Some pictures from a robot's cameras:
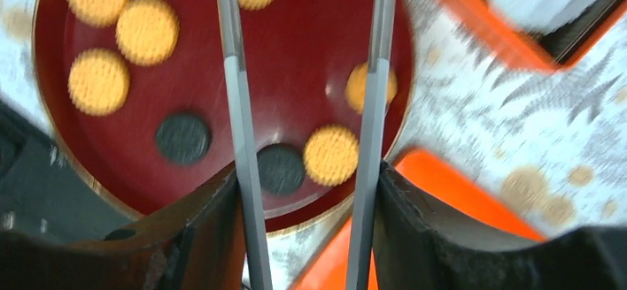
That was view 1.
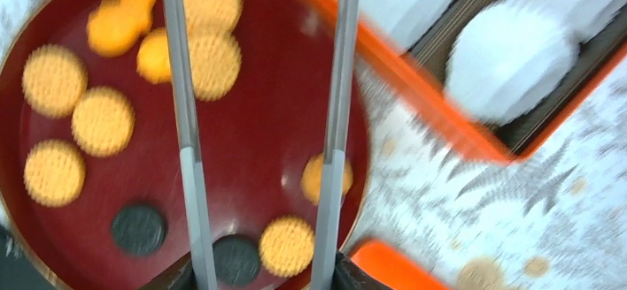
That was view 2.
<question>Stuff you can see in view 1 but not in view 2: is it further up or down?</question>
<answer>down</answer>
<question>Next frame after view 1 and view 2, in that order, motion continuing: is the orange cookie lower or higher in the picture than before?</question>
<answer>lower</answer>
